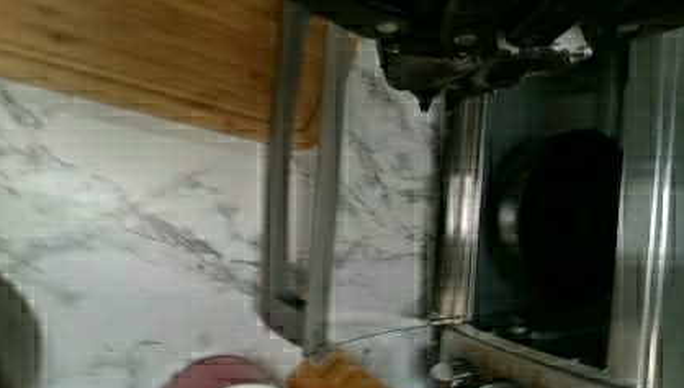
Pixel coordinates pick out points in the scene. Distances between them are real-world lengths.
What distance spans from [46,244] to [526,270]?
0.39m

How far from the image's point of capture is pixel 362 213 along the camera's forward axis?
484 mm

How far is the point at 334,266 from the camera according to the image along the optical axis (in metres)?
0.47

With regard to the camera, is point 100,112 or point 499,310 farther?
point 499,310

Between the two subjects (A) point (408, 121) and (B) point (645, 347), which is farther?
(A) point (408, 121)

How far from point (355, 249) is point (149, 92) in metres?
0.23

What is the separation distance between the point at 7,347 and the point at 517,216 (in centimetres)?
40.2

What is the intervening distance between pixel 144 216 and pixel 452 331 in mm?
296

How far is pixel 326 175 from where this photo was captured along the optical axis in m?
0.38

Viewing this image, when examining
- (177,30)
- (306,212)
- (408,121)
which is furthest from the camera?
(408,121)

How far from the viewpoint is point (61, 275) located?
0.38 metres

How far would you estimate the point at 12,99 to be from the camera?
357 millimetres

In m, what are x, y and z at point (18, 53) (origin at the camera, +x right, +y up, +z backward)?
(-0.219, 0.096, -0.345)

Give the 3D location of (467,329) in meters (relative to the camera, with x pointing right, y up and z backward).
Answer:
(0.117, -0.127, -0.472)

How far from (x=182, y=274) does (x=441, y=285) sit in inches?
9.64

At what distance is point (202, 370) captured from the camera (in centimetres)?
40.5

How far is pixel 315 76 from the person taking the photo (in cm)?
42.8

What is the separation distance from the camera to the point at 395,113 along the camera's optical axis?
495 millimetres

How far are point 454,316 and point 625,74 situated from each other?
1.128ft

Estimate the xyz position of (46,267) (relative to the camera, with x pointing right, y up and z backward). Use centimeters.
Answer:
(-21.4, -5.3, -37.0)

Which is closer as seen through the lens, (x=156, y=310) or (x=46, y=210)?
(x=46, y=210)

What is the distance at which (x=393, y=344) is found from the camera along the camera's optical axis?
0.51m

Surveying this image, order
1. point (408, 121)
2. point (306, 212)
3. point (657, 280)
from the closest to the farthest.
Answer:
point (657, 280) < point (306, 212) < point (408, 121)
